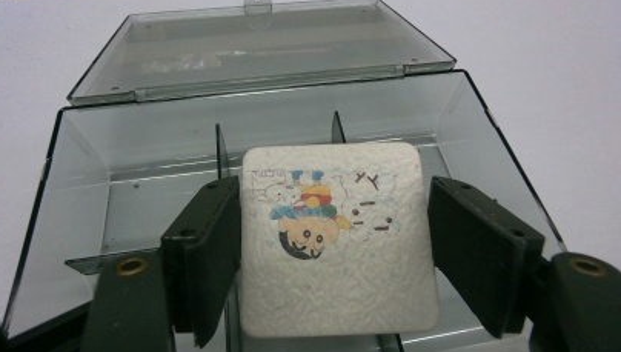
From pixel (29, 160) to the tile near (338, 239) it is 18.1 cm.
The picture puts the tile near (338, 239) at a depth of 8.9 cm.
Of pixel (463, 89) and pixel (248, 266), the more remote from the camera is pixel (463, 89).
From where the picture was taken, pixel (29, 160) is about 17.5 cm away.
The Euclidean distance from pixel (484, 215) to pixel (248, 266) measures 5.9 cm.
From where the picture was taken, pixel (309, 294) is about 8.6 cm away.
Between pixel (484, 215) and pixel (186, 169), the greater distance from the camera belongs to pixel (186, 169).
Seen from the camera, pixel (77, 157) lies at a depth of 14.1 cm.
